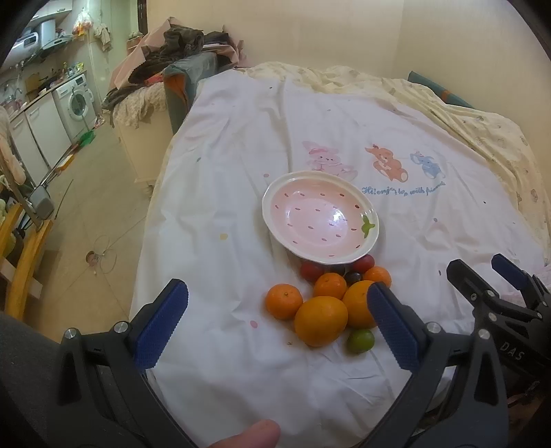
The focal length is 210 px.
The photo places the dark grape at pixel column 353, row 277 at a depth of 28.0 centimetres.
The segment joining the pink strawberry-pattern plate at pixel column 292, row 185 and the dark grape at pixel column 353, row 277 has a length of 19.7 centimetres.
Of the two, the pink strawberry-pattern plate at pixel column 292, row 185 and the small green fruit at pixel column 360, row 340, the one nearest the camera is the small green fruit.
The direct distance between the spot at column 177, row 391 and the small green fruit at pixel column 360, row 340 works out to 21.2 centimetres.
